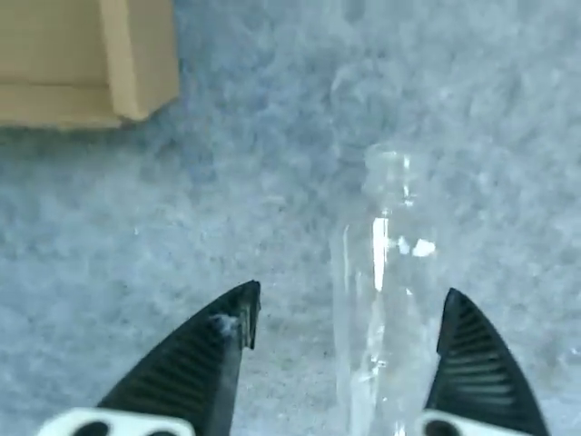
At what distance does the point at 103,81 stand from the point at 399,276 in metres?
0.13

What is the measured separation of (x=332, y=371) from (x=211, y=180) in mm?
102

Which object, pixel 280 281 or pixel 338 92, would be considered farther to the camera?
pixel 280 281

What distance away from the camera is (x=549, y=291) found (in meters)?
0.16

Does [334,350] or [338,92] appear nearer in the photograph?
[338,92]

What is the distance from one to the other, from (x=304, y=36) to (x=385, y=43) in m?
0.03

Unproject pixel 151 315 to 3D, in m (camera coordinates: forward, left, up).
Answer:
(0.175, 0.064, -0.041)

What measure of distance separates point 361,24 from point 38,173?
124mm

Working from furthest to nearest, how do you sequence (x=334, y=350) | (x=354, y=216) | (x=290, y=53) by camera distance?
(x=334, y=350) > (x=354, y=216) > (x=290, y=53)

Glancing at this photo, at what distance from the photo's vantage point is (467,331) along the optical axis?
0.331 ft

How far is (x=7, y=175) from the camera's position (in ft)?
0.49

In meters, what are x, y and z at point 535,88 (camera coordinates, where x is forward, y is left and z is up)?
(0.130, -0.074, 0.041)

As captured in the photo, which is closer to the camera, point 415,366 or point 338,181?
point 338,181

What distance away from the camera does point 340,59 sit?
12.8 cm

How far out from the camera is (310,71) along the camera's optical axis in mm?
130

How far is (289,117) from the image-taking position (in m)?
0.14

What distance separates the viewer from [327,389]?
0.19 metres

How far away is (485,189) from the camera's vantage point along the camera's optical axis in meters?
0.14

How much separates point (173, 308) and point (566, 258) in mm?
155

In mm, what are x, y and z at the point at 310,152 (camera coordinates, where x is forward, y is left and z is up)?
(141, -3, 23)

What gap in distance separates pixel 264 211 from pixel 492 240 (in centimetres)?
8.5

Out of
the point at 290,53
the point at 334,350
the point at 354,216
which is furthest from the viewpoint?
the point at 334,350

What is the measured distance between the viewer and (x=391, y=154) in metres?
0.14
